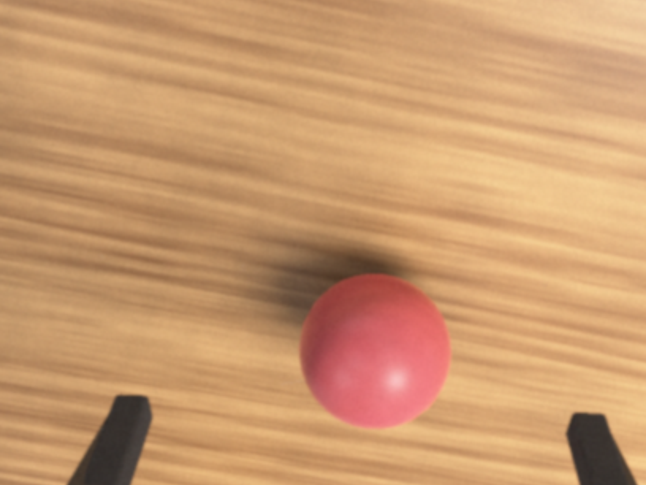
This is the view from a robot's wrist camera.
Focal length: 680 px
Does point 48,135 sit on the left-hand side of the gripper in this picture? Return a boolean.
true

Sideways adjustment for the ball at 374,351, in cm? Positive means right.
0.3

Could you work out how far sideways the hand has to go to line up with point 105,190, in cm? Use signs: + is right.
-6.8

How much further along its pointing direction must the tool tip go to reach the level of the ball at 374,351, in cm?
2.3

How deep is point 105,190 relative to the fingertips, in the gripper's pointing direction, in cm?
5.9

